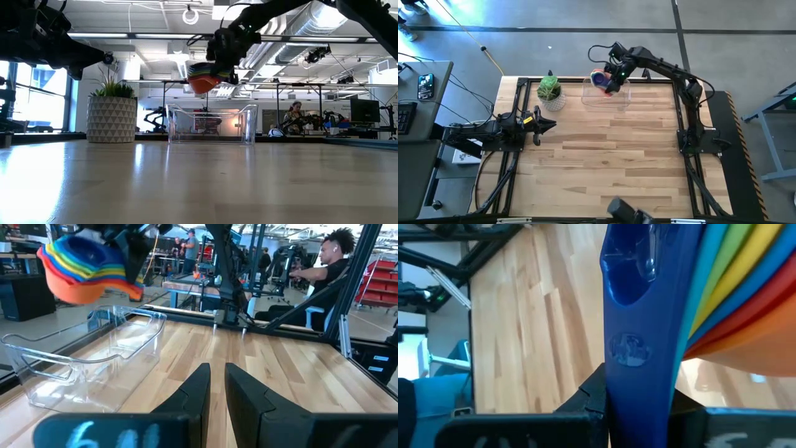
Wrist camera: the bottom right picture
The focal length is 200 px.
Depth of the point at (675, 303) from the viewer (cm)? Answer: 4.2 centimeters
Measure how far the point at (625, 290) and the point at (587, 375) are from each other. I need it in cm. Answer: 29.7 centimeters
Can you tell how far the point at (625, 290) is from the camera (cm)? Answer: 6.7 centimeters
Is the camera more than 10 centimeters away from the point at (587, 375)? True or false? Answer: true
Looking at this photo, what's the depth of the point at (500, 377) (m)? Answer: 0.493 meters
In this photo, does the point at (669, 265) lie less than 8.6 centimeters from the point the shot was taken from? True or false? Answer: true
